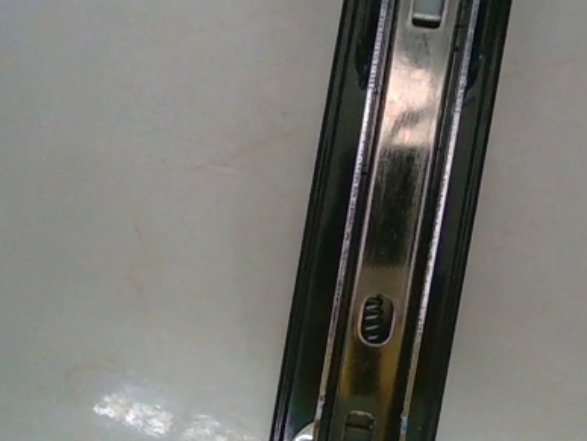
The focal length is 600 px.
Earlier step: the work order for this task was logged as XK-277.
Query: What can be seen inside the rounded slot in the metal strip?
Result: Dark, coiled ridges that look like a spring show through the slot.
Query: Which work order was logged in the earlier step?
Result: The work order logged was XK-277.
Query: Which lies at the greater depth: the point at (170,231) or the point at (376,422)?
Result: the point at (170,231)
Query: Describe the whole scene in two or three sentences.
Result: A long black object with a shiny metal channel down its middle lies at a slight tilt on a pale, smooth surface. Its ends run out of view at the top and bottom of the photo. Bright light reflects off the surface at the lower left.
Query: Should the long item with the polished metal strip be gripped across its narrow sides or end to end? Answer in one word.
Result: Across
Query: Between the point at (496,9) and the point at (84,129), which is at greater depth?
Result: the point at (84,129)
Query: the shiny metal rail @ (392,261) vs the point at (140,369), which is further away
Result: the point at (140,369)
